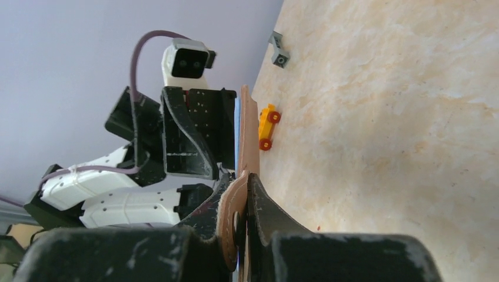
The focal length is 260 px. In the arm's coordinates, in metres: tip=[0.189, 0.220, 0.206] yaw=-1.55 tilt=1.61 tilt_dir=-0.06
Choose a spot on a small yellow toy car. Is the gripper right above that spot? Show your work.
Small yellow toy car: at (269, 114)
Going straight down, the gripper lands at: (447, 240)
Gap right in the picture ~ -0.186 m
Gap up in the picture ~ 0.353 m
Picture right, in the arm's axes = (cos(yaw), sin(yaw)) = (cos(-1.55), sin(-1.55)) = (0.021, -1.000)
Picture up, in the arm's axes = (-sin(yaw), cos(yaw)) = (1.000, 0.021)
Move = gap right * picture right + gap up * picture up = -0.186 * (0.021, -1.000) + 0.353 * (1.000, 0.021) = (0.349, 0.193) m
Goal = tip + move = (0.189, 0.220) + (0.349, 0.193) = (0.538, 0.413) m
Distance to move = sqrt(0.349**2 + 0.193**2) = 0.399 m
Lined up (within 0.02 m)? 0.399 >= 0.02, so no
